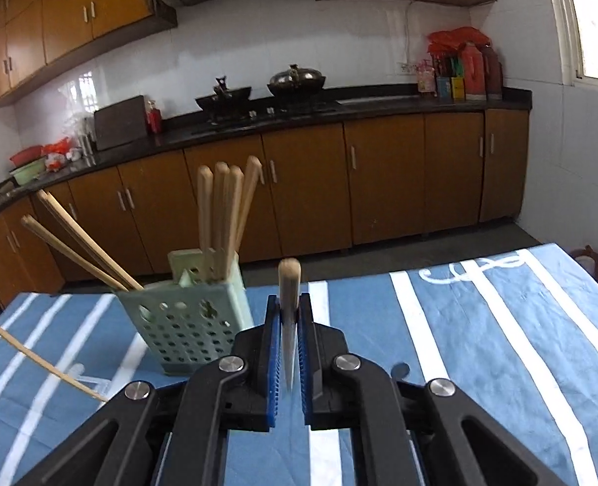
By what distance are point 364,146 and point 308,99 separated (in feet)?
1.38

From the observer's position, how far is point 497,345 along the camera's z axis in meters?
0.31

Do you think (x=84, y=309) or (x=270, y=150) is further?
(x=270, y=150)

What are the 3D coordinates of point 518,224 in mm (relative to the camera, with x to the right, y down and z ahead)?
(1473, -100, 1654)

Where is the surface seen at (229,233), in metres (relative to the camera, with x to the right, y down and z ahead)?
(-0.051, -0.007, 0.222)

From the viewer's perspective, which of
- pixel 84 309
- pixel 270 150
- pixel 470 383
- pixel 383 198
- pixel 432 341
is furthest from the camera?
pixel 383 198

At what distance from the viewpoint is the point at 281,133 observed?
4.363 feet

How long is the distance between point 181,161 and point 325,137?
27.35 inches

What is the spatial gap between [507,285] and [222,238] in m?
0.44

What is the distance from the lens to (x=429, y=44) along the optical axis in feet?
5.26

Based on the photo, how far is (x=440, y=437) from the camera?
0.178ft

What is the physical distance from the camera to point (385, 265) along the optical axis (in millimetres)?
1544

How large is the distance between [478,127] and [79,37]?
2318 mm

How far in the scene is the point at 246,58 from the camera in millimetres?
1625

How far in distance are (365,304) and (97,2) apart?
198.6 cm

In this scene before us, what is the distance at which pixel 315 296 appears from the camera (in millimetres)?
460

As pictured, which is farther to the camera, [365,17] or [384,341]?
[365,17]

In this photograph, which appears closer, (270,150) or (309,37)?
(270,150)

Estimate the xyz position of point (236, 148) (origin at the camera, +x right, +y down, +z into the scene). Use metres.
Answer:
(-0.288, -0.435, 1.350)

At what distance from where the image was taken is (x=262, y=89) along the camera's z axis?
1.73 meters

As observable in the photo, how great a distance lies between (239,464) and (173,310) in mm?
171

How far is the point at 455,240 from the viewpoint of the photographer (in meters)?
1.63

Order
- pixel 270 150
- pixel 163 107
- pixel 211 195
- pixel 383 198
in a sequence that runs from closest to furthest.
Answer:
pixel 211 195, pixel 270 150, pixel 383 198, pixel 163 107
